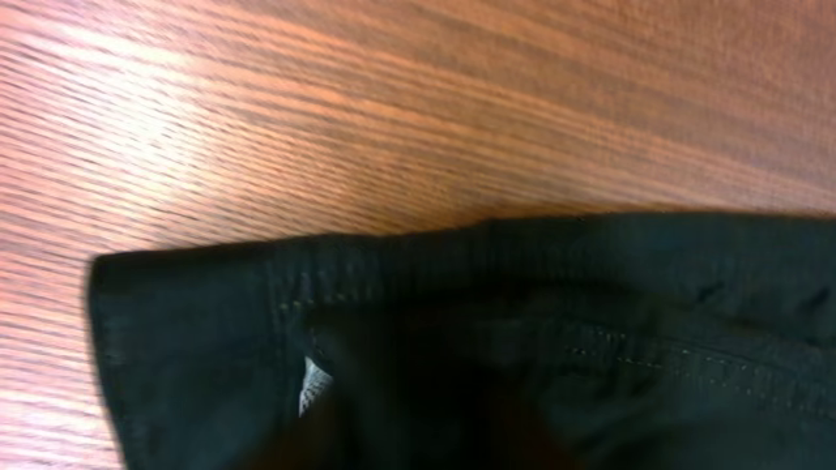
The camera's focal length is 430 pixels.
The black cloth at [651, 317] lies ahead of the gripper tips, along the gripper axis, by 4.5 centimetres.
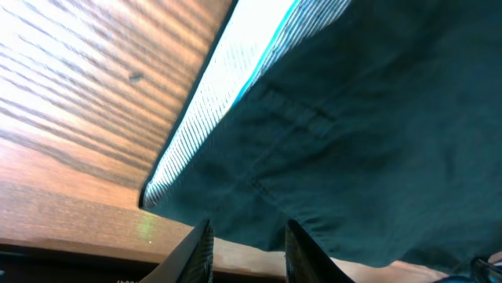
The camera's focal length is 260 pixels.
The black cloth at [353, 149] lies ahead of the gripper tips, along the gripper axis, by 8.5 centimetres.
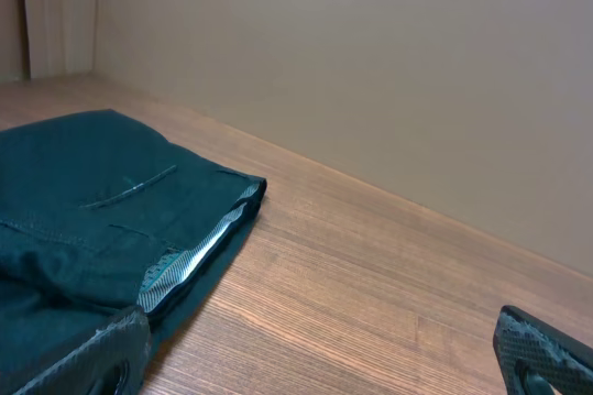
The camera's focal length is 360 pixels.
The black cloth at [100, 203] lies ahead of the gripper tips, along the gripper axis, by 21.8 centimetres.
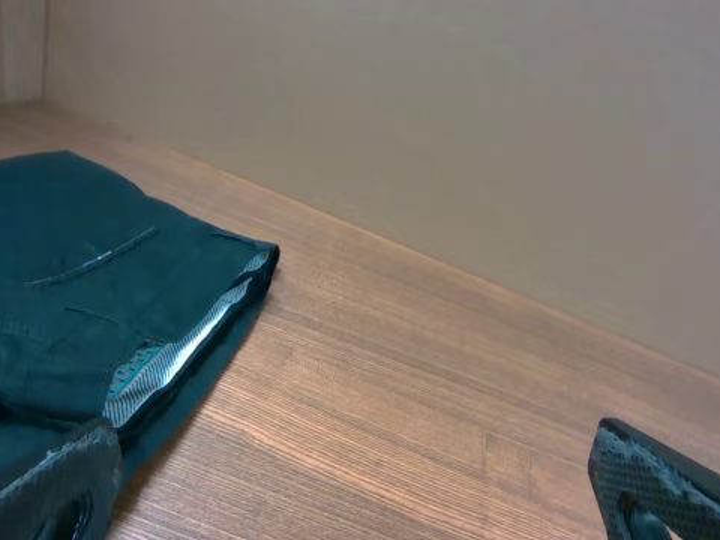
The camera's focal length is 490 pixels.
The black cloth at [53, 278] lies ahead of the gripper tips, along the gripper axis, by 21.8 centimetres.
